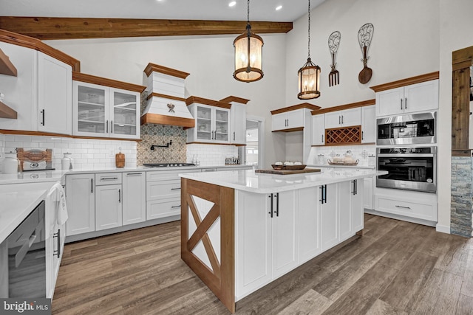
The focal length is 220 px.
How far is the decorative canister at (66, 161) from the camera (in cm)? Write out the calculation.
Edge pixels: (66, 152), (67, 170)
Actual size ~ 24.6 cm
Size in pixels = sqrt((67 - 66)**2 + (170 - 152)**2) = 18 px
Distance = focal length * actual size / size in pixels = 220 * 24.6 / 18 = 300.7 cm
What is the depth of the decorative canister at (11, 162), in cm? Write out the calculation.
Edge pixels: (10, 151), (10, 174)
Actual size ~ 24.4 cm
Size in pixels = 174 - 151 = 23 px
Distance = focal length * actual size / size in pixels = 220 * 24.4 / 23 = 233.4 cm
